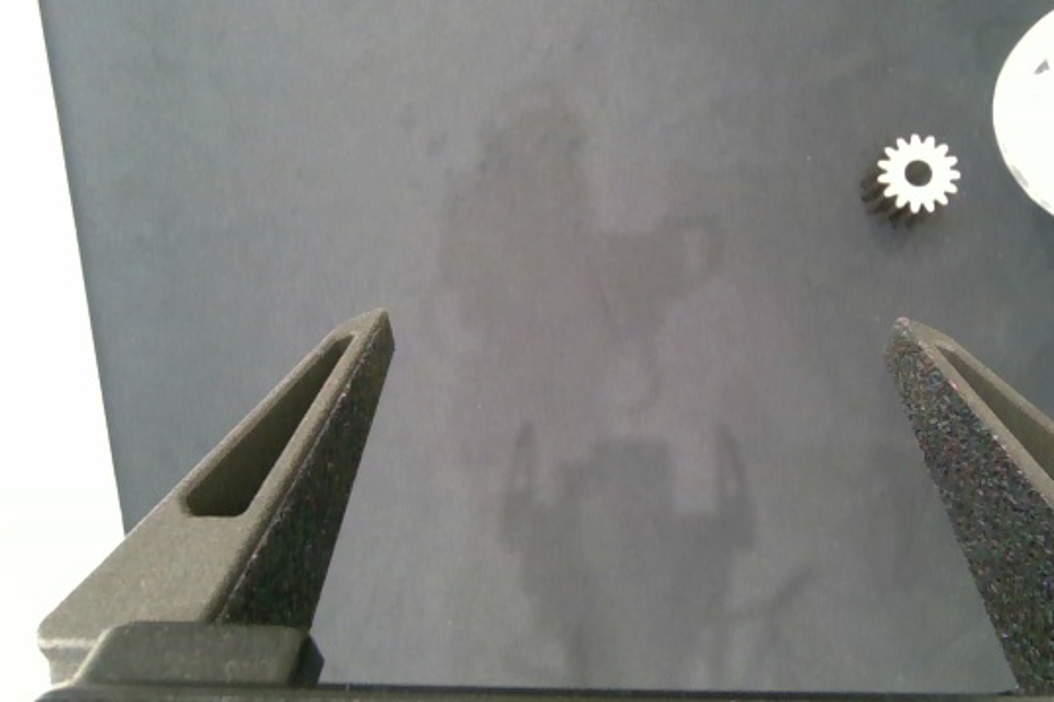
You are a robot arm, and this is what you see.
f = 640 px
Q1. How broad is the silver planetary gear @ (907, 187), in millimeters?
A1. 42 millimeters

